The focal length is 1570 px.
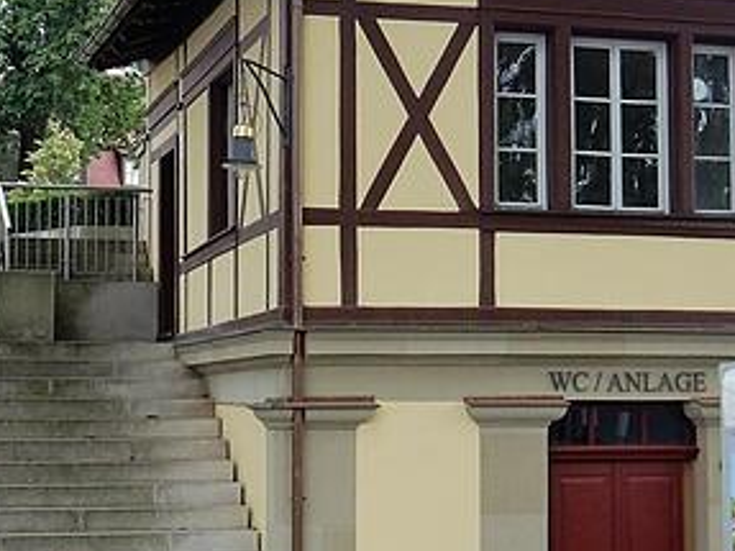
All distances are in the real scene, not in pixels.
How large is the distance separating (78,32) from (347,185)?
690 inches

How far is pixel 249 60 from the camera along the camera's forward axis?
41.3ft

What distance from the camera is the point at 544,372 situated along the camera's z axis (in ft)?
40.7

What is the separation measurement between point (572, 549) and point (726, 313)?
2309 mm

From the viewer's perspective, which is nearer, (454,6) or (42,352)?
(454,6)

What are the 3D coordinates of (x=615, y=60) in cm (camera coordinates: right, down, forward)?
(203, -176, 1301)

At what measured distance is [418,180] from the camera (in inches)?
482

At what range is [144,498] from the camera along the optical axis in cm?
1275

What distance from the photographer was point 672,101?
513 inches

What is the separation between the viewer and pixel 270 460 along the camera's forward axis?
1216cm

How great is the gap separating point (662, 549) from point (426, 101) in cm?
411

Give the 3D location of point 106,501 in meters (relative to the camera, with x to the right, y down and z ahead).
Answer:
(-2.12, 1.83, 12.59)

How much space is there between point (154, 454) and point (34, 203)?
6.44 meters

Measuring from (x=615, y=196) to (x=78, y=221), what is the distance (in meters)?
7.81

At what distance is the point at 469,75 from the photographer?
12442mm

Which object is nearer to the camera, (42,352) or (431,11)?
(431,11)

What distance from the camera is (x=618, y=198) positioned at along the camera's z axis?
12.9m

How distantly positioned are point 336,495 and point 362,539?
15.3 inches

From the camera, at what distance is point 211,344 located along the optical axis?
1392cm

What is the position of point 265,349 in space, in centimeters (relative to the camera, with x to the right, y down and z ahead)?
(-81, 58, 1226)

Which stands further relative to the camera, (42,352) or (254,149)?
(42,352)
